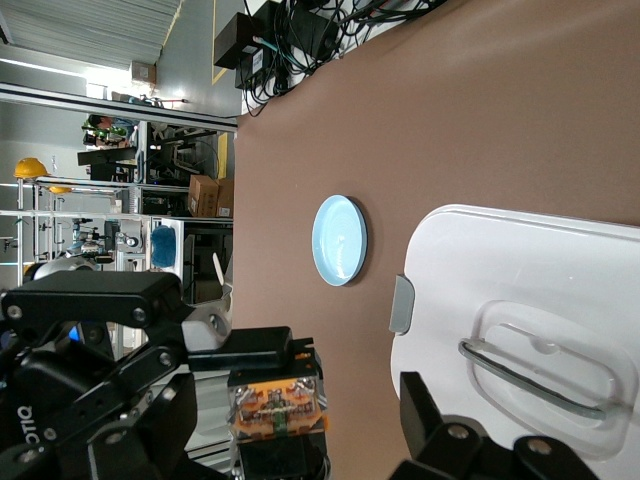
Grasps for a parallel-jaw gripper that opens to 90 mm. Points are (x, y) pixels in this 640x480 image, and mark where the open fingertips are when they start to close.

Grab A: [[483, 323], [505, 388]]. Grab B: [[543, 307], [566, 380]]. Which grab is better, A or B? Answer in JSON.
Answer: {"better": "A", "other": "finger_hits_object"}

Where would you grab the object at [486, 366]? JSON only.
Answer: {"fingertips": [[505, 388], [559, 358]]}

